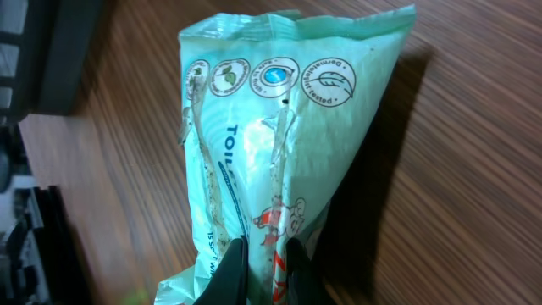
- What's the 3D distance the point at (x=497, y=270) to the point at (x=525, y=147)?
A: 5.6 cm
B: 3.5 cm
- B
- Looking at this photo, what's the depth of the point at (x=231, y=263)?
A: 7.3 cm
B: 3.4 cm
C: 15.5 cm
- A
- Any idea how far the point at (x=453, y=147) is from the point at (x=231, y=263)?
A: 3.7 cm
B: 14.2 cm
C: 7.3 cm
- C
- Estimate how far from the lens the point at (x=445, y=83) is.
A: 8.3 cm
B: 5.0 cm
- A
